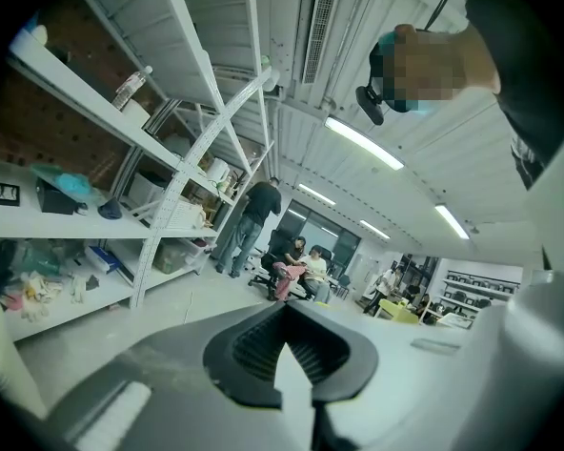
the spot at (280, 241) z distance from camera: 237.7 centimeters.
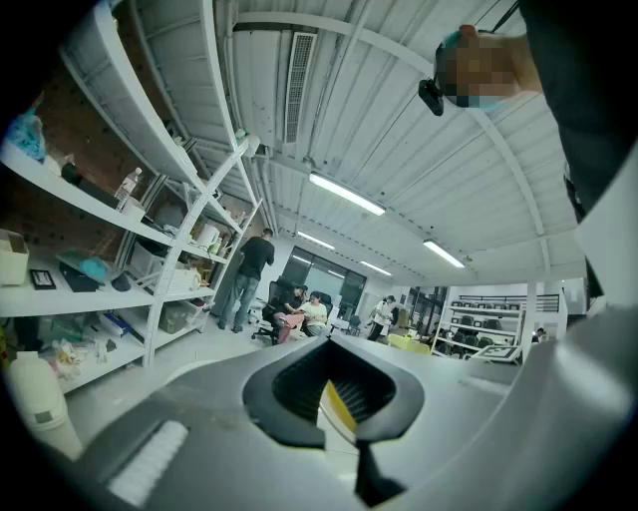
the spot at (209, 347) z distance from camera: 127.6 centimeters.
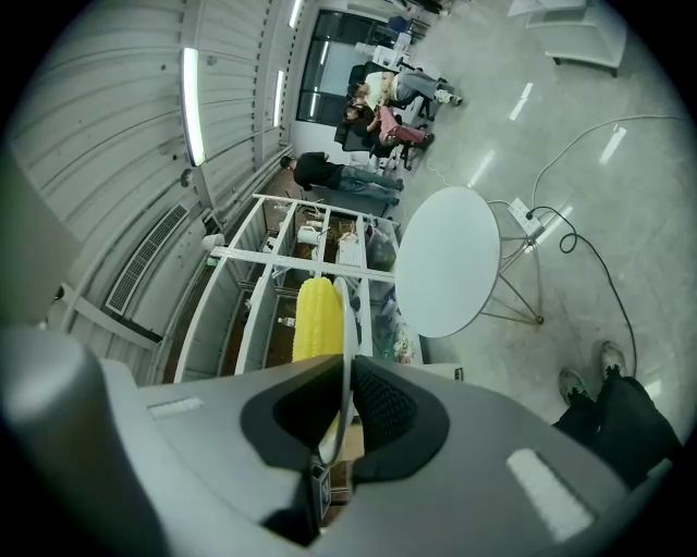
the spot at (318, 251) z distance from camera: 148.7 centimeters.
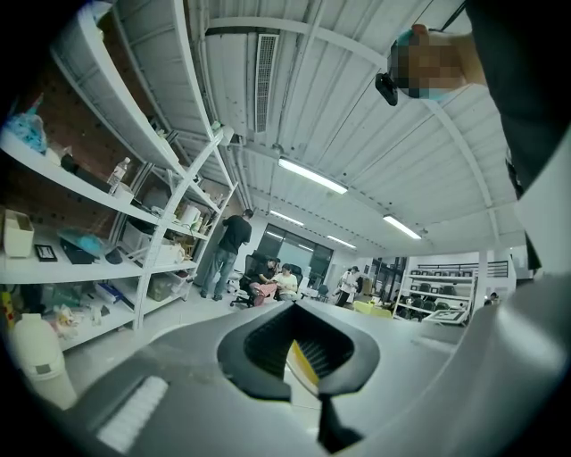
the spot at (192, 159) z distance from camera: 141.3 centimeters.
